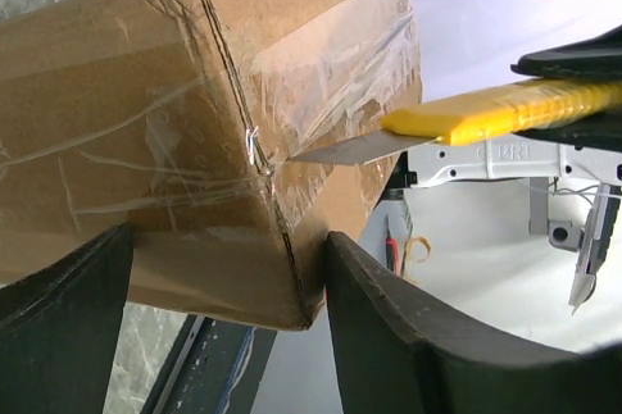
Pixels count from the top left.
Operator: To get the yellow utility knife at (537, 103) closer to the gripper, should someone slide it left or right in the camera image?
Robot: left
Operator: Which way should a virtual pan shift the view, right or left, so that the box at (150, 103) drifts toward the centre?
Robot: left
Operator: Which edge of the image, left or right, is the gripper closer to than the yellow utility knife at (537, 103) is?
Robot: left
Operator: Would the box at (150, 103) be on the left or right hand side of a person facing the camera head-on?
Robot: right
